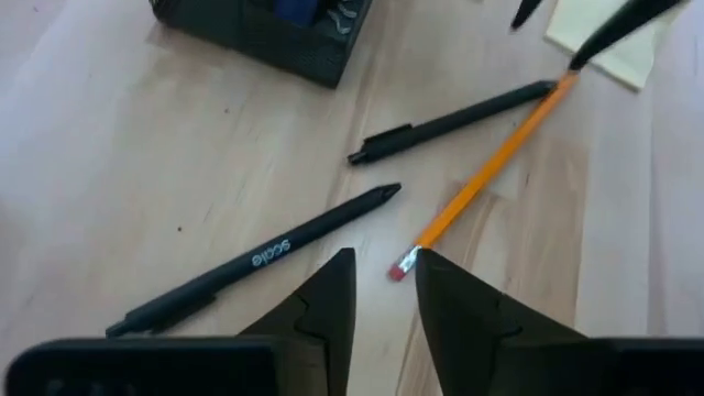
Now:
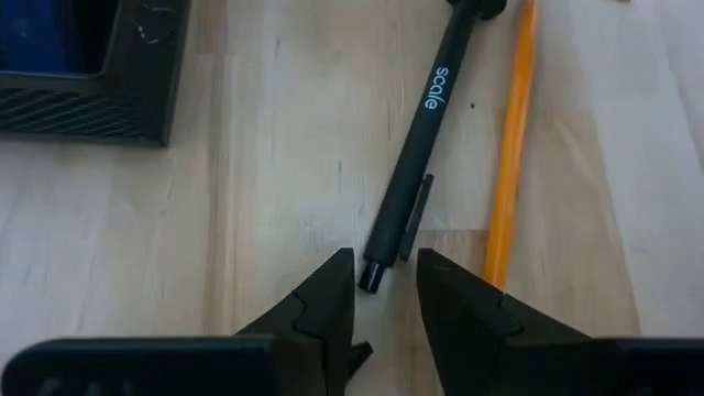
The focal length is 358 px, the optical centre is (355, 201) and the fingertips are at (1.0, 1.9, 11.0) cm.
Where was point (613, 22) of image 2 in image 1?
[622, 102]
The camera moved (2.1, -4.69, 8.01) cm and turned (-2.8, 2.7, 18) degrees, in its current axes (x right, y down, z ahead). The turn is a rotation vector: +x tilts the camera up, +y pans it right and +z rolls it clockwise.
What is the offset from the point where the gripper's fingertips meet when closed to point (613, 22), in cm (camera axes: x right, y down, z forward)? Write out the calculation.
Same point in image 1: (622, 102)
Lens distortion: small
Corrected for the turn = (622, 102) rotated by (2.8, -2.7, -18) degrees = (557, 12)
Disparity in x = 557 − 613 = -56 px
Pixels from centre = 557 − 355 = 202 px
Depth = (focal length × move right − pixels from centre × move ahead) / disparity = (358 × 2.1 − 202 × 8.01) / (-56) = (751.8 − 1618.02) / (-56) = -866.22 / (-56) = 15.5 cm
Right of the camera ≈ 11.4 cm
Down from the camera ≈ -7.9 cm
Offset = (right, down, depth) − fingertips = (11.4, -7.9, 15.5) − (1.0, 1.9, 11.0) = (10.4, -9.8, 4.5) cm
Between the fingers? no
